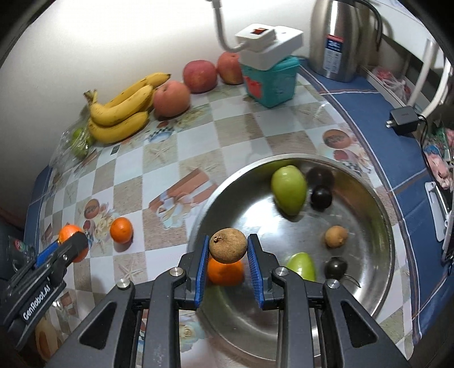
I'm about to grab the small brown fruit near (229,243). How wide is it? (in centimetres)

I'd estimate 2.5 centimeters.

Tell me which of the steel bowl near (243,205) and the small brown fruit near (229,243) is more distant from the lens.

The steel bowl.

